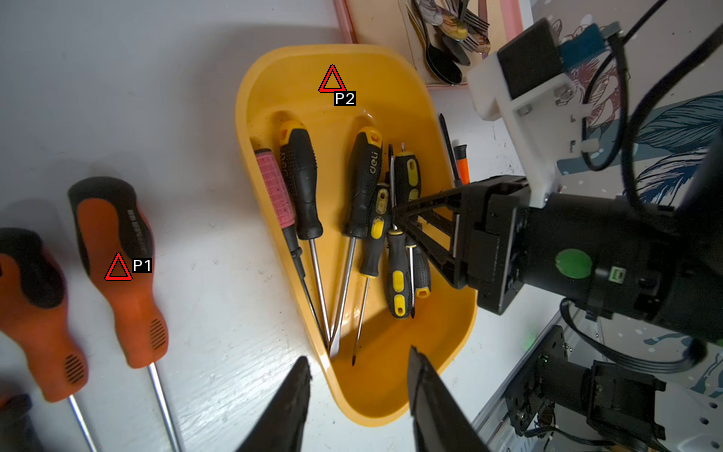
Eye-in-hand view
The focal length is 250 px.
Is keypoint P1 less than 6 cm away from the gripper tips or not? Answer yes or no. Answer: No.
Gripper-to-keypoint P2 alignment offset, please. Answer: Left by 2.1 cm, up by 9.2 cm.
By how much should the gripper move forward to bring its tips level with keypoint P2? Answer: Roughly 16.0 cm.
